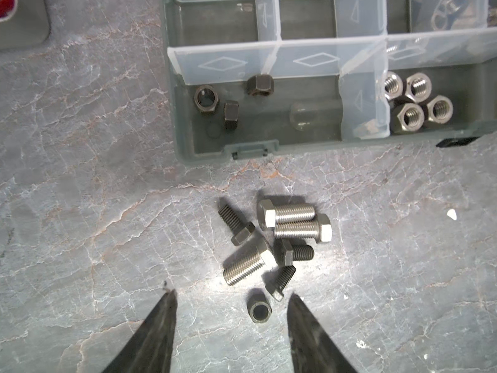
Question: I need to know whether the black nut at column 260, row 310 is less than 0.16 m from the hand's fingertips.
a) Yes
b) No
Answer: a)

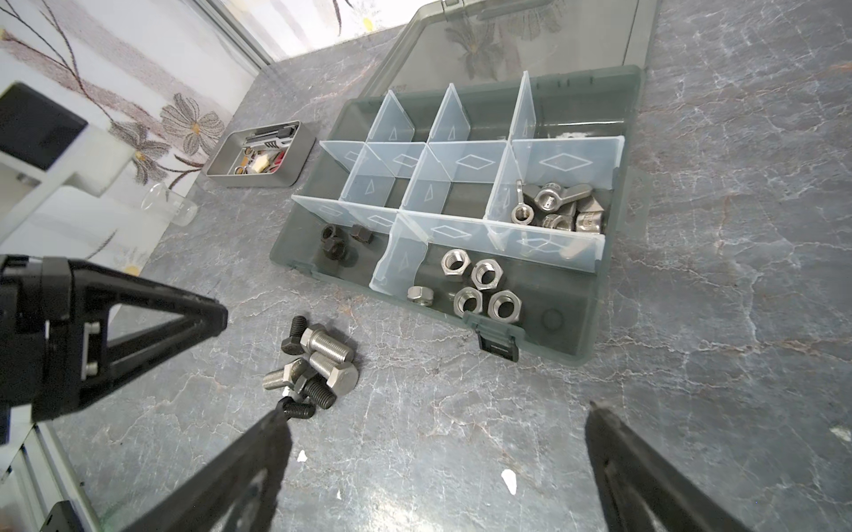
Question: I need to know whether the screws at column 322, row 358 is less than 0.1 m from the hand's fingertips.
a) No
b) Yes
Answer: a)

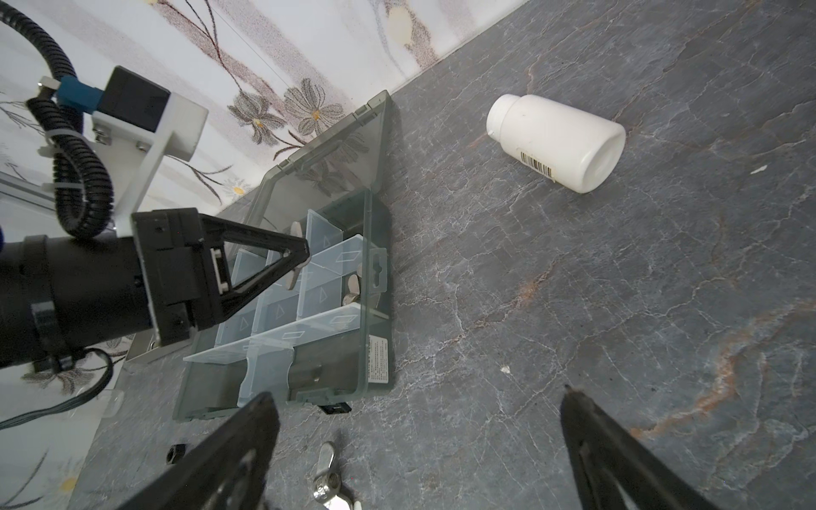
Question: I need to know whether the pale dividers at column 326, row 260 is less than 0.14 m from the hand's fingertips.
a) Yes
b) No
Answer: b)

